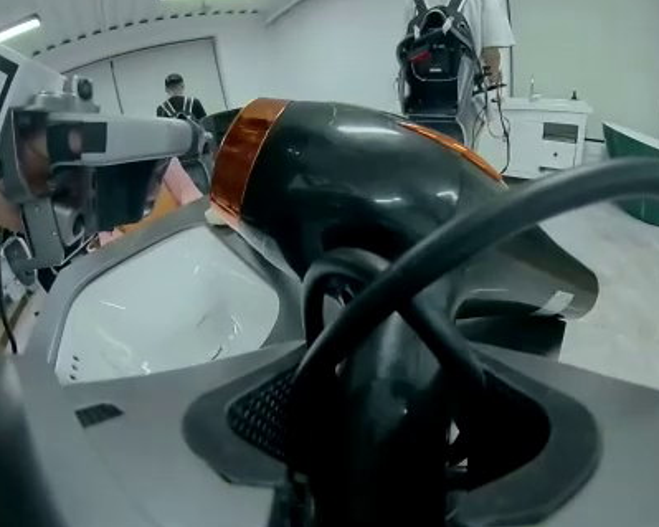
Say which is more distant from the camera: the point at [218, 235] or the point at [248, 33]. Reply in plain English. When the point at [218, 235] and the point at [248, 33] are compared by camera distance, the farther is the point at [248, 33].
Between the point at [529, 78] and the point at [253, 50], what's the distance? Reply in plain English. A straight line from the point at [529, 78] to the point at [253, 50] would be 4.74 m long.
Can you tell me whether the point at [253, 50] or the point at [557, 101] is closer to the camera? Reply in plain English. Measured from the camera, the closer of the point at [253, 50] and the point at [557, 101] is the point at [557, 101].
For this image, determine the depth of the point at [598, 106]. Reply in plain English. Measured from the camera, the point at [598, 106] is 1.12 m away.
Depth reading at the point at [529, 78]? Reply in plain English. The camera sees the point at [529, 78] at a depth of 1.46 m.
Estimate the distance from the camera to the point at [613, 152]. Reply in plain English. The camera depth at the point at [613, 152] is 0.94 m.
